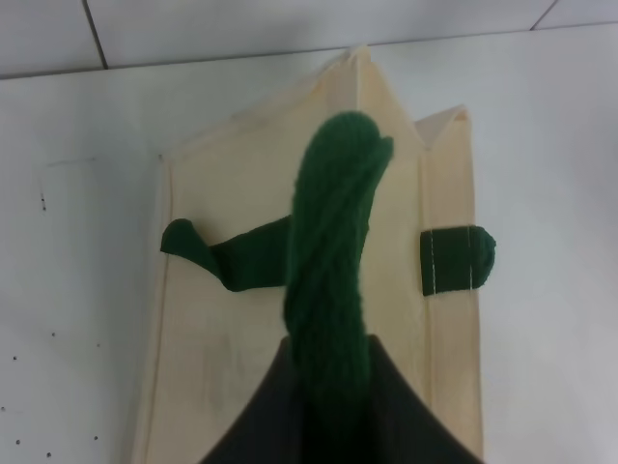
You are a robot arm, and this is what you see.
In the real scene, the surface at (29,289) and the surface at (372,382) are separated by forty-two centimetres, point to point.
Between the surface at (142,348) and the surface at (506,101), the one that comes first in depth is the surface at (142,348).
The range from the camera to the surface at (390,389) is ten centimetres.
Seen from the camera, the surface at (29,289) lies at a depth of forty-six centimetres.
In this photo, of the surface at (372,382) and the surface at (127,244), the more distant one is the surface at (127,244).
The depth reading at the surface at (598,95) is fifty-eight centimetres.
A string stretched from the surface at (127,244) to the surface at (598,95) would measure forty-six centimetres.
